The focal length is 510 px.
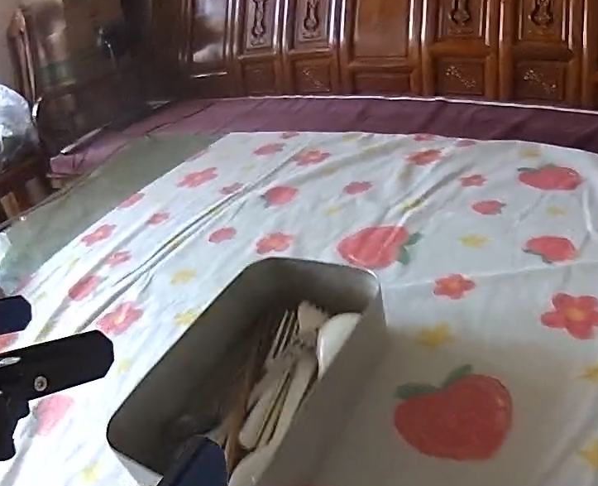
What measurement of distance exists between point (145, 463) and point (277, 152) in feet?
1.860

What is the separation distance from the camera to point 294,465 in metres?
0.267

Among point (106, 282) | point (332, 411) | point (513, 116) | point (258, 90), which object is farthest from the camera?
point (258, 90)

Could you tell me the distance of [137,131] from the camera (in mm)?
1603

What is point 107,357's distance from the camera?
18.3cm

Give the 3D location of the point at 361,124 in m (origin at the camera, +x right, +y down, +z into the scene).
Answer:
(0.138, -0.281, 1.184)

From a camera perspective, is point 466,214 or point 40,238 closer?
point 466,214

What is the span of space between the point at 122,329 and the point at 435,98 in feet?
3.508

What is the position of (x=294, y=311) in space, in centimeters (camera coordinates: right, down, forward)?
(-0.4, 5.3, 39.8)

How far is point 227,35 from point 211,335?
157.0cm

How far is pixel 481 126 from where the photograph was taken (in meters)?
1.043

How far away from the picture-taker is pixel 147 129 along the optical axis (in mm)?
1596

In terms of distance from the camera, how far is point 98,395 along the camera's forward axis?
0.402 m

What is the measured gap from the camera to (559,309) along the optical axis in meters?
0.363

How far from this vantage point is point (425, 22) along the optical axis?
4.221 feet

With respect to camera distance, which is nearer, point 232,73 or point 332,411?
point 332,411

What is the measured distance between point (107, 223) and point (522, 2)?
1089mm

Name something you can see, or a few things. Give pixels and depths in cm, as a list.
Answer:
- tin (303, 431): 27.4 cm
